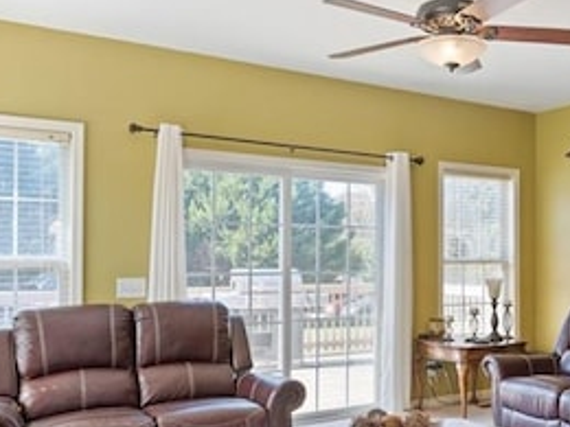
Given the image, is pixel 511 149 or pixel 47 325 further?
pixel 511 149

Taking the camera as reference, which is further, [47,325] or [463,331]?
[463,331]

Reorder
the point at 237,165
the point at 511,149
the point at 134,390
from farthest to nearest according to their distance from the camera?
the point at 511,149 → the point at 237,165 → the point at 134,390

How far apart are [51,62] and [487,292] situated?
395 centimetres

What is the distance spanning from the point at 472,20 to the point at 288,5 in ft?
4.22

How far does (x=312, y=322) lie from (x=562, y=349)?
1.96 m

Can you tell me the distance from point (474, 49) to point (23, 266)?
3.16 meters

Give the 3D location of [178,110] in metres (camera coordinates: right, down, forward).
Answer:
(-0.70, -0.72, 5.41)

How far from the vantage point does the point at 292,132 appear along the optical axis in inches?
227

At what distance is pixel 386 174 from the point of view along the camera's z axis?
19.8ft

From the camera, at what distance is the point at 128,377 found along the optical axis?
14.7ft

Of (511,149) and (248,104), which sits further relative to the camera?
(511,149)

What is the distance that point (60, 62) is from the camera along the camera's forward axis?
5087mm

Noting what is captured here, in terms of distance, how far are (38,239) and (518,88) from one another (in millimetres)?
3755

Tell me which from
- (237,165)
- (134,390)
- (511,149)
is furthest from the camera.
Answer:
(511,149)

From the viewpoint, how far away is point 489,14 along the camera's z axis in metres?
3.14

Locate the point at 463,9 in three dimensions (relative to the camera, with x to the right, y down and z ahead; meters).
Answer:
(0.81, -0.93, 3.25)

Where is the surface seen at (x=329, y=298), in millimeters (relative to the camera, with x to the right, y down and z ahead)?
(379, 687, 5921)

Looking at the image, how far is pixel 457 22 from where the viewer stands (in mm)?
3301

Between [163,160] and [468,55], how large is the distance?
2.46 meters

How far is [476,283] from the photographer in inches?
259

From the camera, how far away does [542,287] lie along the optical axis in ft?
21.9

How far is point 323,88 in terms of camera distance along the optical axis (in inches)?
232
